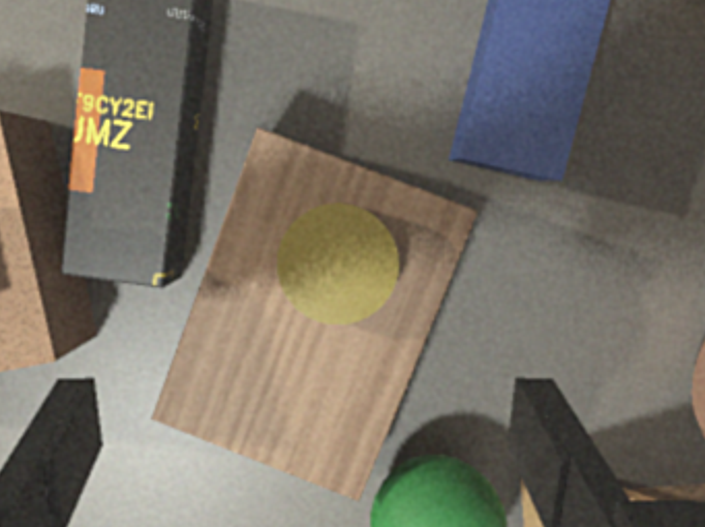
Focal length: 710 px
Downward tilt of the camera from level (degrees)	84°
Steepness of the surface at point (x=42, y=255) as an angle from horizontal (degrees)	90°
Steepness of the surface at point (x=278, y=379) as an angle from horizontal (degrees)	0°
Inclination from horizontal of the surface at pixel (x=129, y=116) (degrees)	0°
